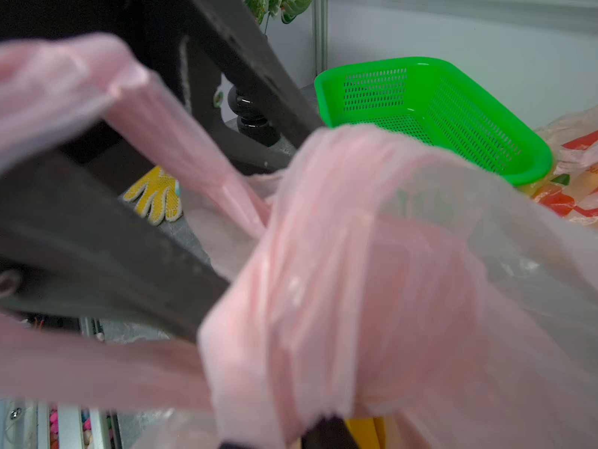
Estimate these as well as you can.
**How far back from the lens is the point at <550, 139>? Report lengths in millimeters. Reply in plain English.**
The camera is 340 millimetres from the point at <550, 139>.

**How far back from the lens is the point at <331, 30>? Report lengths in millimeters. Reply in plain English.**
The camera is 697 millimetres from the point at <331, 30>.

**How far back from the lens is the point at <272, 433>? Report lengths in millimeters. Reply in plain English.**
The camera is 62 millimetres from the point at <272, 433>.

